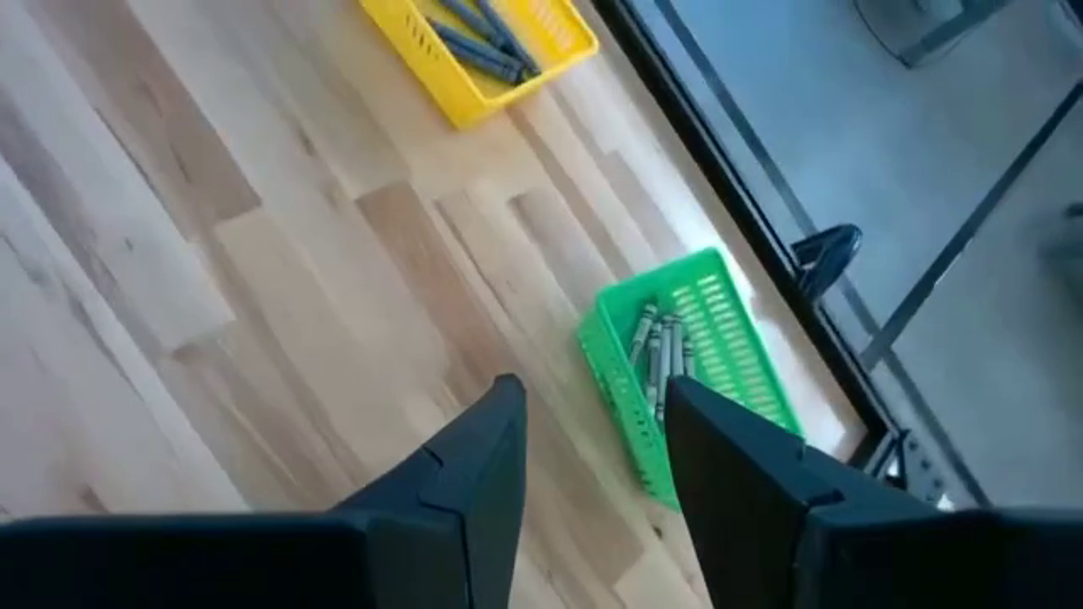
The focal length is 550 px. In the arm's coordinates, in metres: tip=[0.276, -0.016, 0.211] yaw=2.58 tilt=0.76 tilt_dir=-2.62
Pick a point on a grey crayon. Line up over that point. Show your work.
Grey crayon: pixel (648, 313)
Spot straight below the gripper: (406, 444)
Offset right in the picture ≈ 0.164 m
Offset up in the picture ≈ 0.096 m
Picture right, in the arm's axes = (cos(yaw), sin(yaw)) = (cos(2.58), sin(2.58)) = (-0.846, 0.533)
Picture up, in the arm's axes = (-sin(yaw), cos(yaw)) = (-0.533, -0.846)
Move = offset right × picture right + offset up × picture up = 0.164 × (-0.846, 0.533) + 0.096 × (-0.533, -0.846) = (-0.190, 0.006) m
Goal = tip + move = (0.276, -0.016) + (-0.190, 0.006) = (0.086, -0.010) m
Length of the move = √((-0.190)² + 0.006²) = 0.190 m
Already lined up (within 0.02 m)? 0.190 ≥ 0.02, so no
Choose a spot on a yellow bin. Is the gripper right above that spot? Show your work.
Yellow bin: pixel (554, 34)
Spot straight below the gripper: (406, 444)
Offset right in the picture ≈ 0.075 m
Offset up in the picture ≈ 0.285 m
Picture right, in the arm's axes = (cos(yaw), sin(yaw)) = (cos(2.58), sin(2.58)) = (-0.846, 0.533)
Picture up, in the arm's axes = (-sin(yaw), cos(yaw)) = (-0.533, -0.846)
Move = offset right × picture right + offset up × picture up = 0.075 × (-0.846, 0.533) + 0.285 × (-0.533, -0.846) = (-0.215, -0.201) m
Goal = tip + move = (0.276, -0.016) + (-0.215, -0.201) = (0.061, -0.217) m
Length of the move = √((-0.215)² + (-0.201)²) = 0.294 m
Lined up (within 0.02 m)? 0.294 ≥ 0.02, so no
